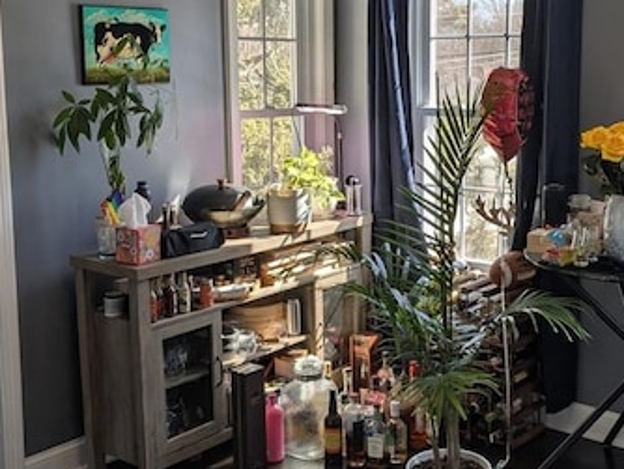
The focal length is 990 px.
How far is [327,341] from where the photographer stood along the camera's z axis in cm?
440

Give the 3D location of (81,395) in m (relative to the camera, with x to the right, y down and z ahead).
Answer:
(-0.88, 0.62, 3.89)

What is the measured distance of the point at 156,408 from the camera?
11.8 ft

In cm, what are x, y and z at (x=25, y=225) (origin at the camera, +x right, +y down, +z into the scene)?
(-103, -4, 363)

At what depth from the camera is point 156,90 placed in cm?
400

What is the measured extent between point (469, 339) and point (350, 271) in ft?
4.04

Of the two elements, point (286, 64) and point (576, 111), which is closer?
point (576, 111)

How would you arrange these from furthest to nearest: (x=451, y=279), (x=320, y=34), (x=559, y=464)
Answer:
1. (x=320, y=34)
2. (x=559, y=464)
3. (x=451, y=279)

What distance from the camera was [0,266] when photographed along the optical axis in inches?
141

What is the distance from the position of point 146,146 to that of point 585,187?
69.0 inches

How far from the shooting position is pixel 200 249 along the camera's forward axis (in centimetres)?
374

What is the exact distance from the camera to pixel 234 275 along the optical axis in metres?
4.00

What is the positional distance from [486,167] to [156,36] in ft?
4.93

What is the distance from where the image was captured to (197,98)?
4154mm

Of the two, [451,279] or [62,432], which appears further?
[62,432]

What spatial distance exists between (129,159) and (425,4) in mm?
1488

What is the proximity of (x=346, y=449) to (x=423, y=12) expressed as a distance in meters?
1.93

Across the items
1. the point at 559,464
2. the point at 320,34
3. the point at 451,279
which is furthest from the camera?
the point at 320,34

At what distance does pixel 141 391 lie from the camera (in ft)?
11.6

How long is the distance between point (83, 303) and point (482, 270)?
5.73 ft

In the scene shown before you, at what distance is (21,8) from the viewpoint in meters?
3.53

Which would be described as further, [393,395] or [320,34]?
[320,34]

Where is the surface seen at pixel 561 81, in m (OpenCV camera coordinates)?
(0.97, -0.59, 3.77)
